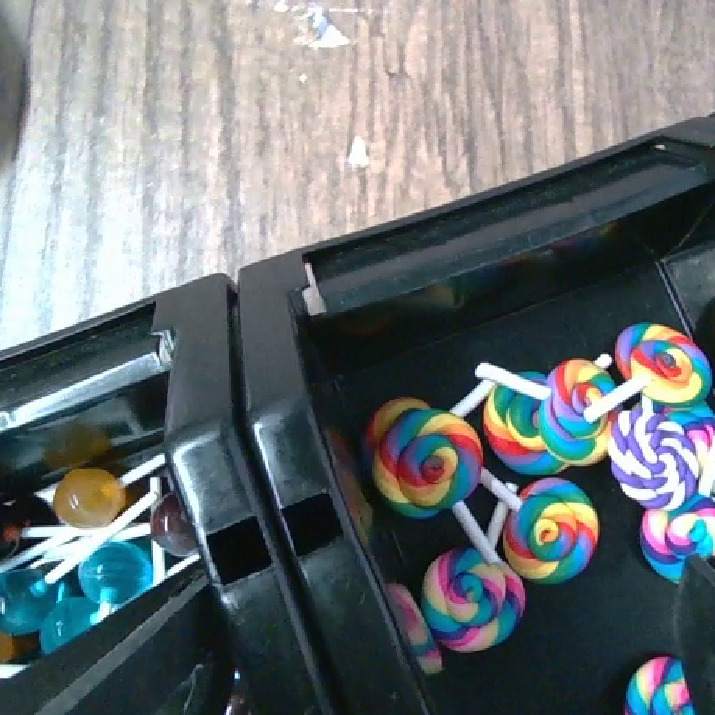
(1) Camera distance of the black divided tray at pixel <264, 450>?
Options: 0.150 m | 0.502 m | 0.082 m | 0.274 m
Solution: 0.082 m
(2) Determine the left-right offset of the black divided tray at pixel <264, 450> from the fingertips.
Options: 0.026 m left | 0.026 m right
Solution: 0.026 m left
